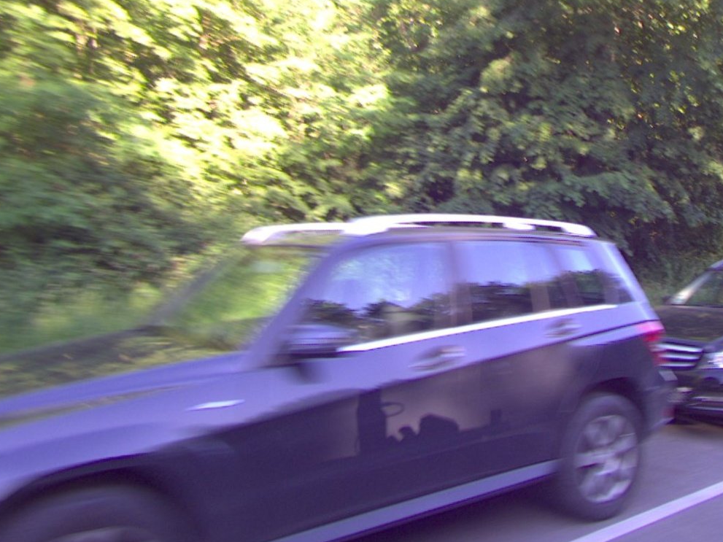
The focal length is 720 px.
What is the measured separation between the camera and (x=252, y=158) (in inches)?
617

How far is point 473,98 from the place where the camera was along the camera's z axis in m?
13.6

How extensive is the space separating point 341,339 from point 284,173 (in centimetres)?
1138

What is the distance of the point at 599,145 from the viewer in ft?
43.9

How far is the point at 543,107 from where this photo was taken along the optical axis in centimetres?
1372

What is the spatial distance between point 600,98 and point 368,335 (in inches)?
414

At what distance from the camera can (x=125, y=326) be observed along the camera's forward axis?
4.06 metres

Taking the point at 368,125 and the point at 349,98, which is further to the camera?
the point at 368,125

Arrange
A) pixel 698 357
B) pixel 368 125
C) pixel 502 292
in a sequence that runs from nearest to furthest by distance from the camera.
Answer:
pixel 502 292 → pixel 698 357 → pixel 368 125

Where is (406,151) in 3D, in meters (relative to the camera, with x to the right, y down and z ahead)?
(1.00, -2.50, 15.62)

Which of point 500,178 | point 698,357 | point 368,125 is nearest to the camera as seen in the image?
point 698,357

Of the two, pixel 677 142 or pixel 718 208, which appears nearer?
pixel 677 142

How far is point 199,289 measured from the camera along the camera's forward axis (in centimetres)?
417

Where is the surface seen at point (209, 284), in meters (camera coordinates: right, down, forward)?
(-0.76, 0.06, 3.81)

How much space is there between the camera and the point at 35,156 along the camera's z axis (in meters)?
10.1

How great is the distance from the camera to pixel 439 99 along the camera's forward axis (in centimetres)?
1635

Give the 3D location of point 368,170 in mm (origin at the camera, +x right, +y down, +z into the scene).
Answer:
(169, -2095, 15670)

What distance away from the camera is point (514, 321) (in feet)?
12.2

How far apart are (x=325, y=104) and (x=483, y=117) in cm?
315

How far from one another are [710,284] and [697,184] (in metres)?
8.88

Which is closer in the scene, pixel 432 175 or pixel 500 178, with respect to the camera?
pixel 432 175

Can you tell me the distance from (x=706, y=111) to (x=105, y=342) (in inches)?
517

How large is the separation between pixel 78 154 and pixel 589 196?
9.03 meters
